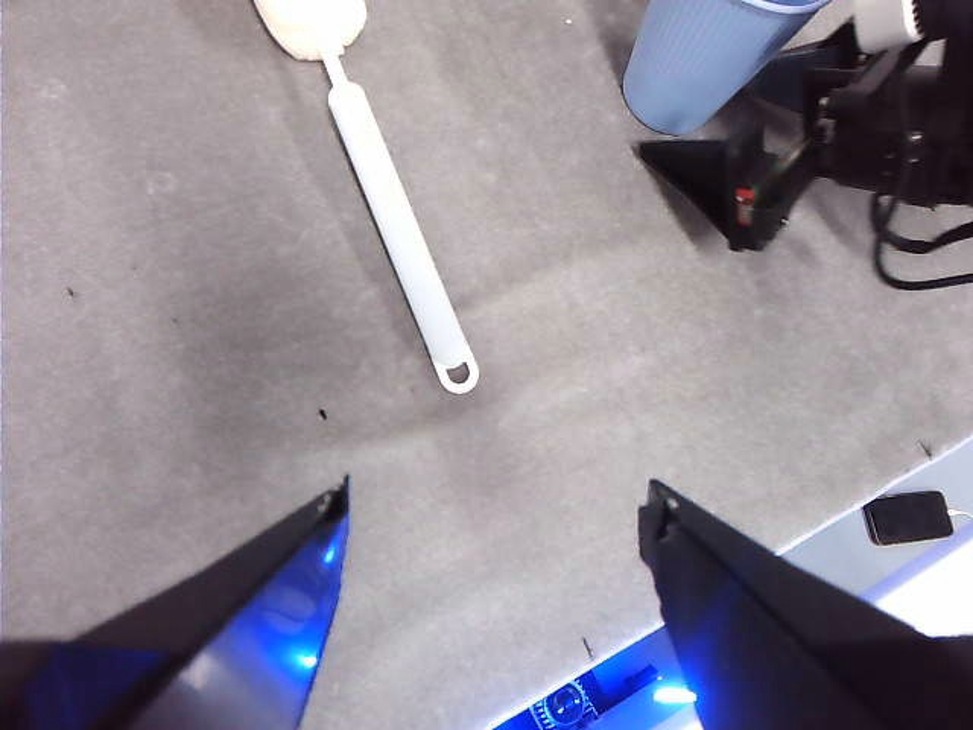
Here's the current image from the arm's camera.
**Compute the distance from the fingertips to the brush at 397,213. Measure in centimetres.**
23.1 centimetres

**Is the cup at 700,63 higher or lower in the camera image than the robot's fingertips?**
higher

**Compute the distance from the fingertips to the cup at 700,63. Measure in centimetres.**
31.5 centimetres

